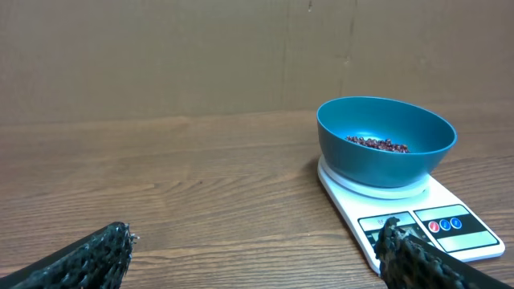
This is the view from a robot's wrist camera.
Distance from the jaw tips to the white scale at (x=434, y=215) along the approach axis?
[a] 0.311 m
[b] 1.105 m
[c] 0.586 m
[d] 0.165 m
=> d
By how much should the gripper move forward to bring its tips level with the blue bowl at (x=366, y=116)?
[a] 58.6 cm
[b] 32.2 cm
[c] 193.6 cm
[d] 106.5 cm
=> b
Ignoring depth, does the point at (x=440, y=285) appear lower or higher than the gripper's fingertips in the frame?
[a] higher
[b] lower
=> b
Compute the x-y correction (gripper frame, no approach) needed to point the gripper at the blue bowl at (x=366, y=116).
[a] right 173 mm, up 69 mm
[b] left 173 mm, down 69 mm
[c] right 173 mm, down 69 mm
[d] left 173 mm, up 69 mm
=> c
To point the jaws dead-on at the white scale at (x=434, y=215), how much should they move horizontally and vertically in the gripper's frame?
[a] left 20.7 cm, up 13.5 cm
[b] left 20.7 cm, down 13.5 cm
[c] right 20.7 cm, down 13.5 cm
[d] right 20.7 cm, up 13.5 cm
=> c
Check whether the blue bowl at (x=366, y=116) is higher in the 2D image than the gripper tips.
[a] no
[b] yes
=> b
